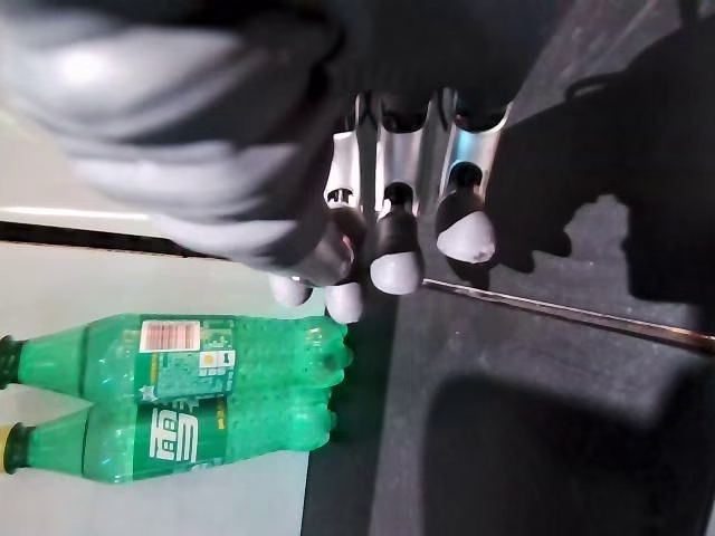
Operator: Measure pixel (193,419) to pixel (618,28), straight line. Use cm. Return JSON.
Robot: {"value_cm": 36.0}
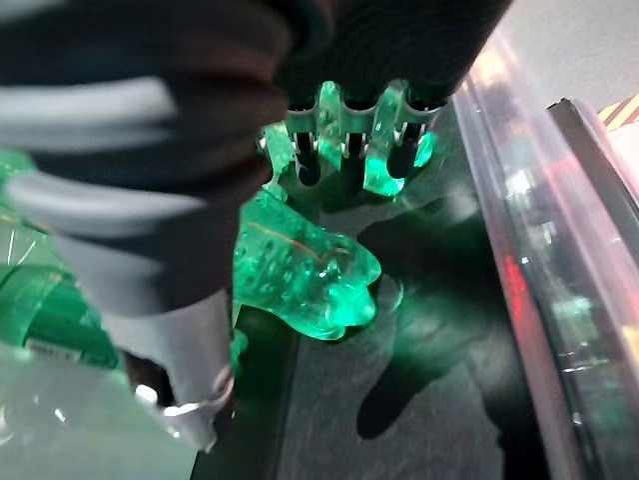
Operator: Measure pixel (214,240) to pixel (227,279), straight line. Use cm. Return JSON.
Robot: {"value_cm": 1.3}
